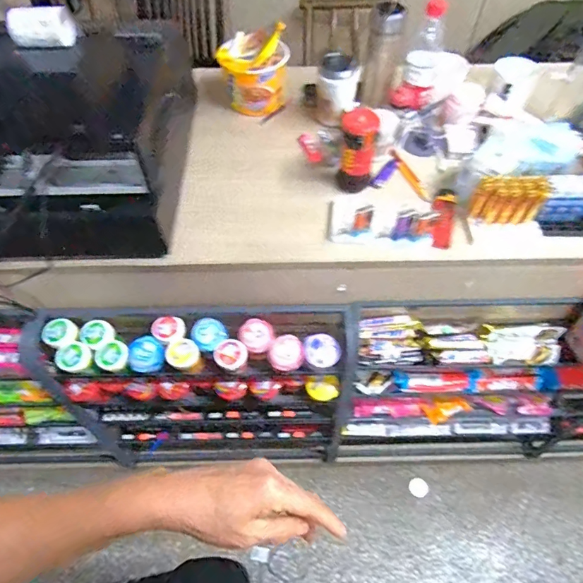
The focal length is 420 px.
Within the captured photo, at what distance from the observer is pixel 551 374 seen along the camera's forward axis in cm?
88.9

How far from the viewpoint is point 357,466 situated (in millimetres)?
1315

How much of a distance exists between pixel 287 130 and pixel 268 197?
0.618ft

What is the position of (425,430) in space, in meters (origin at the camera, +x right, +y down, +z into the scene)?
(0.359, 0.374, 1.131)

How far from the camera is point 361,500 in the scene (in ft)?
4.24

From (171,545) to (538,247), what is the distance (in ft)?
4.06

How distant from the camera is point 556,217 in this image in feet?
2.38

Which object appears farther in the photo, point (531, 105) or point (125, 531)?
point (531, 105)

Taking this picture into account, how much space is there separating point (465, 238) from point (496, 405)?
20.95 inches

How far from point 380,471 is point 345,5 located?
1.91m

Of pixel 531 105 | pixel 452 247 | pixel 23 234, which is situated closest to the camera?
pixel 23 234

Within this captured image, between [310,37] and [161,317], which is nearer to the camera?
[161,317]

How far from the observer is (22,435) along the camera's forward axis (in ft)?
3.63

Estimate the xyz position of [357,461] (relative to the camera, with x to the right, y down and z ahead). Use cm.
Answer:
(19.9, 51.2, 127.2)

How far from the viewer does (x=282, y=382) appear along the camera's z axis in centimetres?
86.8

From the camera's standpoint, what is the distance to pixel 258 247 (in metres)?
0.72

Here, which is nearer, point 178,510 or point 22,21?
point 178,510

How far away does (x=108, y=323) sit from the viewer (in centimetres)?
81.1

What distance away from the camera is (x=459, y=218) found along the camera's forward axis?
73.2 centimetres

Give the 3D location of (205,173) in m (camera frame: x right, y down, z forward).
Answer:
(-0.171, -0.232, 0.832)

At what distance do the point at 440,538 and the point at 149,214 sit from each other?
1224 millimetres

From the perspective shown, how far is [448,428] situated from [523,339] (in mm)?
395

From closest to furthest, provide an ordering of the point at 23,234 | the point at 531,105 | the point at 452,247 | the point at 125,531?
the point at 125,531 → the point at 23,234 → the point at 452,247 → the point at 531,105
